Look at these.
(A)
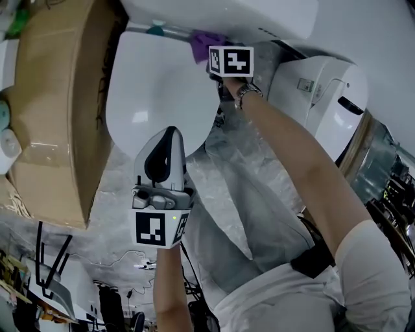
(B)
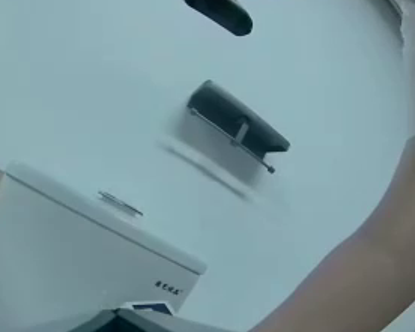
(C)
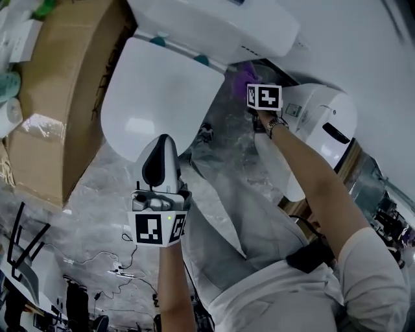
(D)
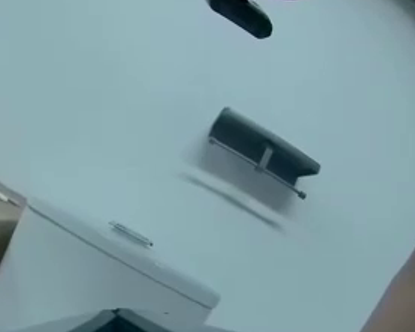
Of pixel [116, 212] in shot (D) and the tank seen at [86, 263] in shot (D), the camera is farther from pixel [116, 212] in shot (D).
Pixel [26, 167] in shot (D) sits 51.1cm from the camera.
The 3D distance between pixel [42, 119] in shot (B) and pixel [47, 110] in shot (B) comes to 2.7cm.
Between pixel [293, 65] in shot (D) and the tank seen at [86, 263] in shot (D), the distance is 85.8cm.
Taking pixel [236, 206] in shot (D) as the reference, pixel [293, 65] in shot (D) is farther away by 16.2cm.
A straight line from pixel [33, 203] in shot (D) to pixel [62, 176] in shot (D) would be 27.6cm long.
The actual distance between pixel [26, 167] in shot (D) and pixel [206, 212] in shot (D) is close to 53.7cm.
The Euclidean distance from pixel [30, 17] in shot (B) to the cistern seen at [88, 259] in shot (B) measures 69.1cm.
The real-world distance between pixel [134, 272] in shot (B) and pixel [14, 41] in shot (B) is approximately 68.1cm.
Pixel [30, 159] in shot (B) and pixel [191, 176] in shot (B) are 43.4cm apart.
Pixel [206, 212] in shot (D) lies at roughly 61.6cm from the camera.
